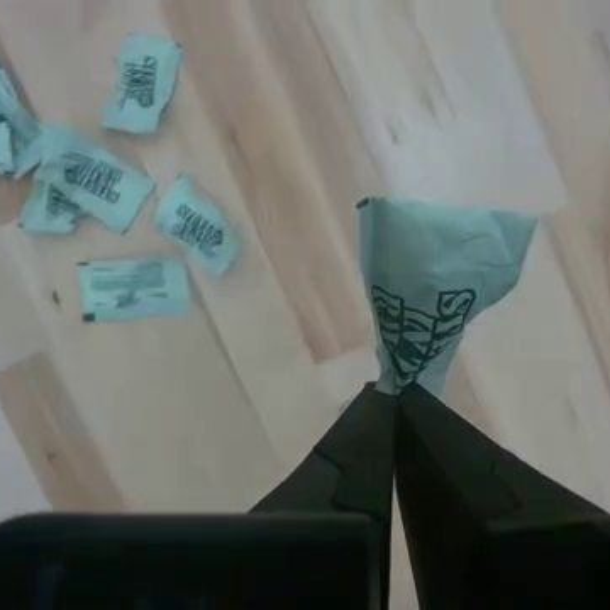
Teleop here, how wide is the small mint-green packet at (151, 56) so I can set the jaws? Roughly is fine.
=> 3 cm wide.
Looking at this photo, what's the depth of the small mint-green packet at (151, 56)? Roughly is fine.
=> Depth: 30 cm.
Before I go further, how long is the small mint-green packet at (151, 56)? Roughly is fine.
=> I'd say 5 cm.
